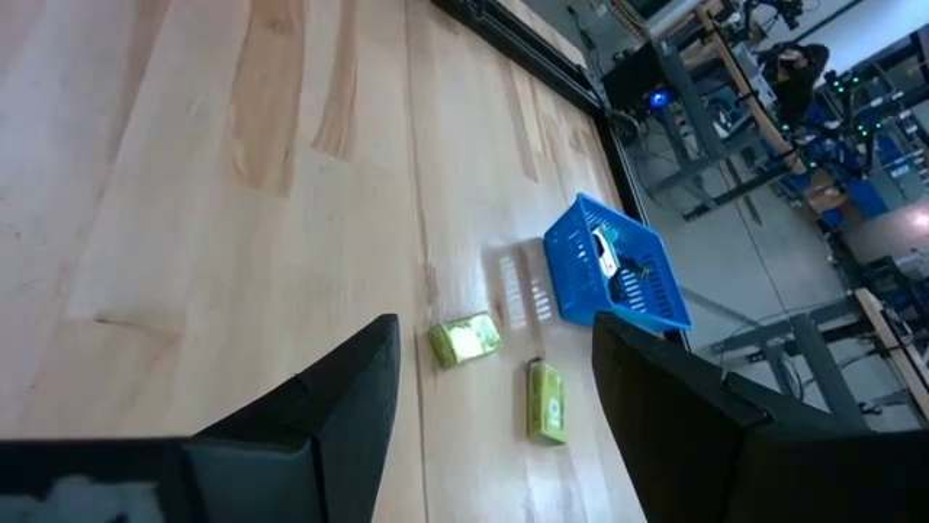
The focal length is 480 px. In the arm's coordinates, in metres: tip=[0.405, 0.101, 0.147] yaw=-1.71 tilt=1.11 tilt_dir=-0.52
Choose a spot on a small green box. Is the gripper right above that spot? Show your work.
Small green box: pixel (466, 339)
Where the gripper would land: (269, 467)
Offset right in the picture ≈ 0.105 m
Offset up in the picture ≈ 0.091 m
Picture right, in the arm's axes = (cos(yaw), sin(yaw)) = (cos(-1.71), sin(-1.71)) = (-0.139, -0.990)
Picture up, in the arm's axes = (-sin(yaw), cos(yaw)) = (0.990, -0.139)
Move = offset right · picture right + offset up · picture up = 0.105 · (-0.139, -0.990) + 0.091 · (0.990, -0.139) = (0.075, -0.117) m
Goal = tip + move = (0.405, 0.101) + (0.075, -0.117) = (0.480, -0.016) m
Length of the move = √(0.075² + (-0.117)²) = 0.139 m
Lined up (within 0.02 m)? 0.139 ≥ 0.02, so no
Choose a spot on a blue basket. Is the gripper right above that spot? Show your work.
Blue basket: pixel (569, 263)
Where the gripper would land: (269, 467)
Offset right in the picture ≈ 0.219 m
Offset up in the picture ≈ 0.198 m
Picture right, in the arm's axes = (cos(yaw), sin(yaw)) = (cos(-1.71), sin(-1.71)) = (-0.139, -0.990)
Picture up, in the arm's axes = (-sin(yaw), cos(yaw)) = (0.990, -0.139)
Move = offset right · picture right + offset up · picture up = 0.219 · (-0.139, -0.990) + 0.198 · (0.990, -0.139) = (0.166, -0.244) m
Goal = tip + move = (0.405, 0.101) + (0.166, -0.244) = (0.571, -0.143) m
Length of the move = √(0.166² + (-0.244)²) = 0.295 m
Lined up (within 0.02 m)? 0.295 ≥ 0.02, so no
